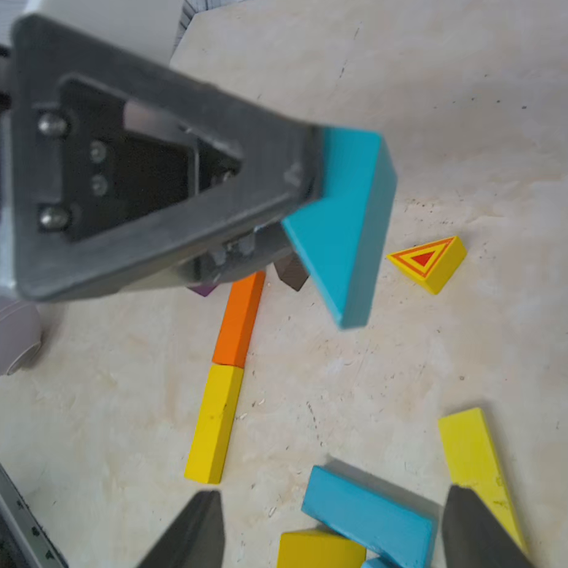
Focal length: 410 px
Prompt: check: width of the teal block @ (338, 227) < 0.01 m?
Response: Nope.

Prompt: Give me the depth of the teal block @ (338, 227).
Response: 0.088 m.

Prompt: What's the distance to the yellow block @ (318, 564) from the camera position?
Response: 0.250 m.

